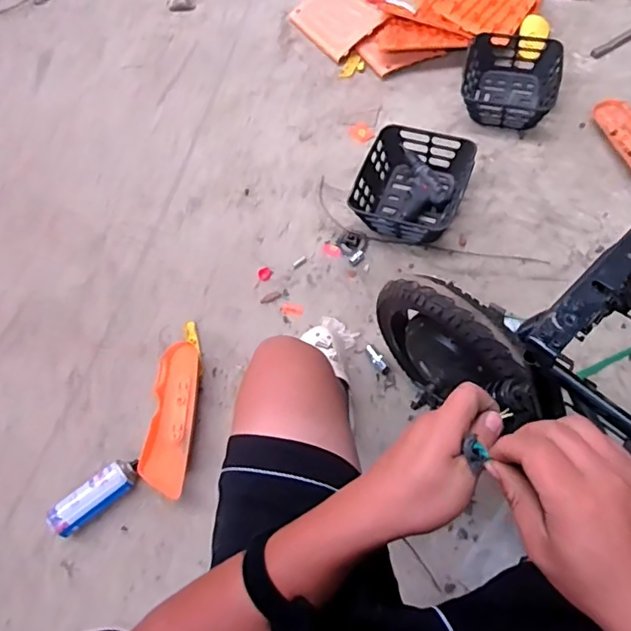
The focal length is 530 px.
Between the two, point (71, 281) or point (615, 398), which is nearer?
point (615, 398)

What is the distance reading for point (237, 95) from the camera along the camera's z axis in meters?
1.875

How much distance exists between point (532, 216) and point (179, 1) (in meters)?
1.777

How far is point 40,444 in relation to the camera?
1.291 metres

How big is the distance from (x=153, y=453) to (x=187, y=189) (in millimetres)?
829

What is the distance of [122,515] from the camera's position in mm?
1175

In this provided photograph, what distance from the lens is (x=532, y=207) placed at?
1462 millimetres

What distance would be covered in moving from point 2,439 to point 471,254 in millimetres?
1225

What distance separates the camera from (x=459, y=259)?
4.494 feet

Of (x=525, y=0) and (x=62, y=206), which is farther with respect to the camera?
(x=525, y=0)

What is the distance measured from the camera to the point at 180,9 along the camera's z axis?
2250 mm

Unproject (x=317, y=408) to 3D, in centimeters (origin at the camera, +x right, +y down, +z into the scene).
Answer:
(0.4, 11.3, 65.7)

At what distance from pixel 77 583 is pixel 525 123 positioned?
1.661 metres

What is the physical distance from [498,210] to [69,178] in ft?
4.365

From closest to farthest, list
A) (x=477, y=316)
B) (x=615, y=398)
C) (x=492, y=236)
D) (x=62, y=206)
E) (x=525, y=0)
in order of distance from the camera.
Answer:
(x=477, y=316) < (x=615, y=398) < (x=492, y=236) < (x=62, y=206) < (x=525, y=0)

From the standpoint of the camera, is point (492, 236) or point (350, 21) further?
point (350, 21)

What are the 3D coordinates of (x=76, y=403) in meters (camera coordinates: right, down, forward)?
(-0.561, 0.207, 1.325)

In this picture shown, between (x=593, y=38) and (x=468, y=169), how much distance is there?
0.971m

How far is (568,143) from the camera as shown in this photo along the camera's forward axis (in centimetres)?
156.3

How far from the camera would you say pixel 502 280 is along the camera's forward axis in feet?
4.352

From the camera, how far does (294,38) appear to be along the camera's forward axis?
201.4 centimetres

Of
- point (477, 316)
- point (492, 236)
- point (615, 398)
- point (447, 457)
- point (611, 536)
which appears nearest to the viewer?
point (611, 536)

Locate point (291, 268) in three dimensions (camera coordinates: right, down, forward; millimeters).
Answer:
(-62, -130, 1456)
